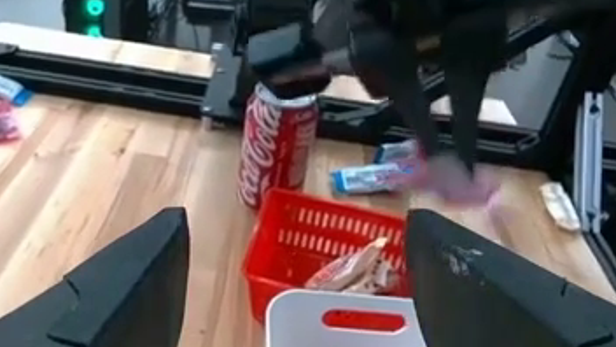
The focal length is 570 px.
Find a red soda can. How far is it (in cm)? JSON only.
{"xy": [280, 120], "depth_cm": 49.3}
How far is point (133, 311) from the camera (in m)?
0.068
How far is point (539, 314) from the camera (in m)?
0.067
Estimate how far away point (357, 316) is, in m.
0.382
